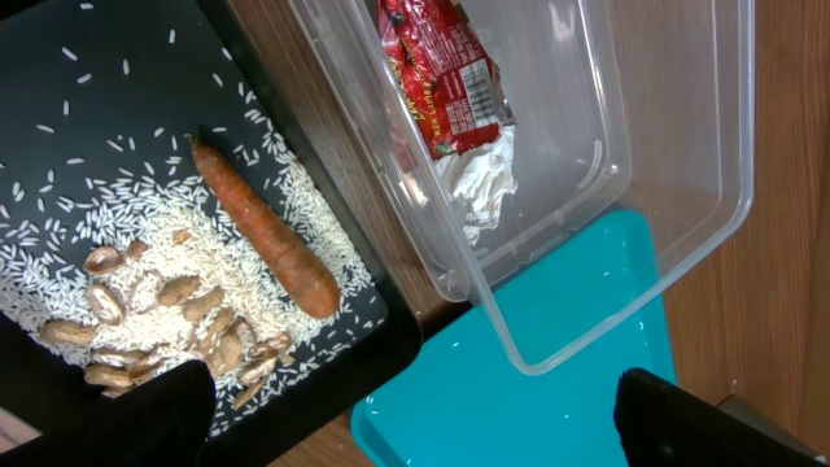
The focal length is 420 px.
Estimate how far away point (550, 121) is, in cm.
30.8
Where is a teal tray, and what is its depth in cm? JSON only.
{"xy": [462, 413], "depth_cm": 37.5}
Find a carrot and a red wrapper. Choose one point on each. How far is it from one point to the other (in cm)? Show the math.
Carrot: at (301, 271), depth ≈ 24.5 cm
Red wrapper: at (445, 69), depth ≈ 22.1 cm
Difference in the image plane ≈ 13.6 cm
Depth difference = 24.5 − 22.1 = 2.4 cm
Straight-line distance = √(difference in the image plane² + depth difference²) = √(13.6² + 2.4²) = 13.8 cm
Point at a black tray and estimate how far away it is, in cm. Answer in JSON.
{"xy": [47, 396], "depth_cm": 22.7}
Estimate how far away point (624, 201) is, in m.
0.355
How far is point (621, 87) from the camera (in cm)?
30.9
